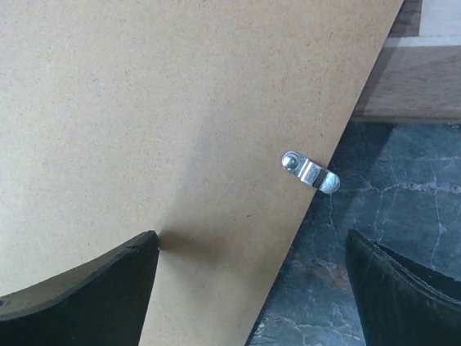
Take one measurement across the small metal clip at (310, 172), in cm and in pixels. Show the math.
Physical span ≈ 2.2 cm
Edge pixels: (283, 156), (336, 188)
Span in pixels = √((336 - 283)² + (188 - 156)²) = 62 px
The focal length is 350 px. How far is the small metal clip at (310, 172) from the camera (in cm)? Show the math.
Depth = focal length × physical span / span in pixels = 350 × 2.2 / 62 = 12.4 cm
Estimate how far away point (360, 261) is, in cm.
12.9
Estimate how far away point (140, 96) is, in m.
0.146
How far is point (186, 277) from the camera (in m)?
0.154
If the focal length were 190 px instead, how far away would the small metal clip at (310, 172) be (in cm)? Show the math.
Depth = focal length × physical span / span in pixels = 190 × 2.2 / 62 = 6.7 cm
